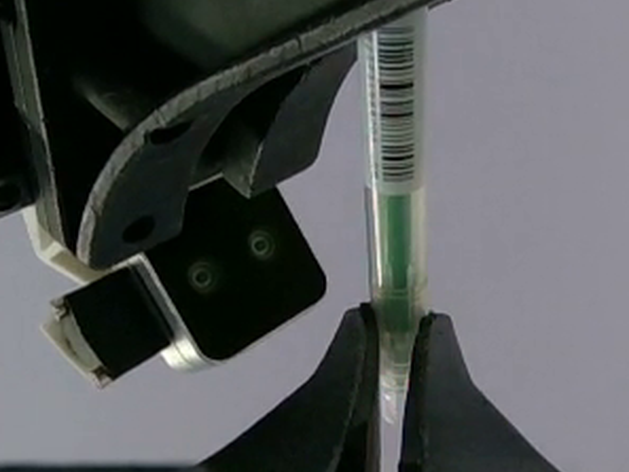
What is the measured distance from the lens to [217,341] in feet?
0.678

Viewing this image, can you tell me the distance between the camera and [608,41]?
2.057 feet

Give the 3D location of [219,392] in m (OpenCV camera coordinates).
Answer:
(-0.072, 0.122, 0.665)

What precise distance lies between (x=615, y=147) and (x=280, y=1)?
1.874ft

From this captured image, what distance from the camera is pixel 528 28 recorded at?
0.639 meters

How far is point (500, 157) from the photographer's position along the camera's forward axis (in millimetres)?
642

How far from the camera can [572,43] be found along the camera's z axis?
632 mm

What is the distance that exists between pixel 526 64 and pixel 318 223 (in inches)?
8.16

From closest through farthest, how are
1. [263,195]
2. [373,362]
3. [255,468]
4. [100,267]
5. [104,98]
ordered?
[255,468] < [373,362] < [104,98] < [100,267] < [263,195]

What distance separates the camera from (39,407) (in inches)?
27.29

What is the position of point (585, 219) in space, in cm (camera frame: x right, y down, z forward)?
(21.3, -1.3, 62.9)

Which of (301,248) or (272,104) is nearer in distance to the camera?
(272,104)

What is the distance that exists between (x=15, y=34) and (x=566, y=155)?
21.89 inches

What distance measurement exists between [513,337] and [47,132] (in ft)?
1.780

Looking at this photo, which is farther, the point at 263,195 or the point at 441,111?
the point at 441,111

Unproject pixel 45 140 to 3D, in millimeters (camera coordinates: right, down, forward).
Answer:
(-44, -16, 145)

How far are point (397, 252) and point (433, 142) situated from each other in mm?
536

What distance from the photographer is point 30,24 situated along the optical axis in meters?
0.128

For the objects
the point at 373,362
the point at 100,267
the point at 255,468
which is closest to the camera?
the point at 255,468

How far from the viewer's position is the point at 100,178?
14.5 centimetres

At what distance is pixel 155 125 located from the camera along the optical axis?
130 mm

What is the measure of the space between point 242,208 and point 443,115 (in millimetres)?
458

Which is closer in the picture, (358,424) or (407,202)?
(358,424)
